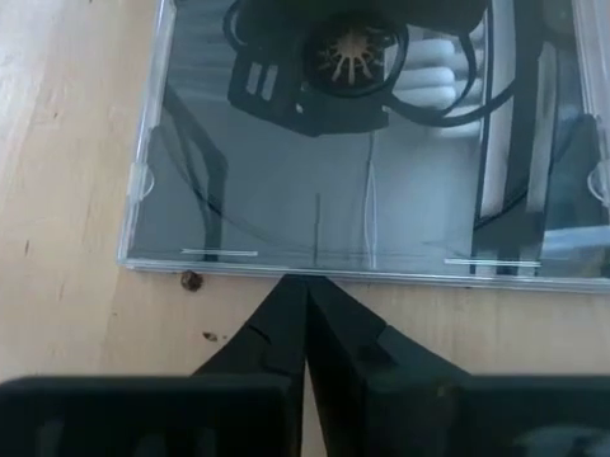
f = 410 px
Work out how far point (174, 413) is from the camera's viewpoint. 0.034 meters
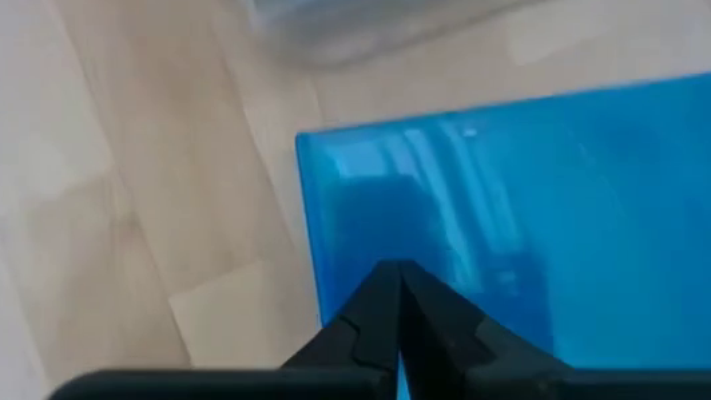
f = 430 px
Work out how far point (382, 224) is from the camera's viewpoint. 0.138 meters
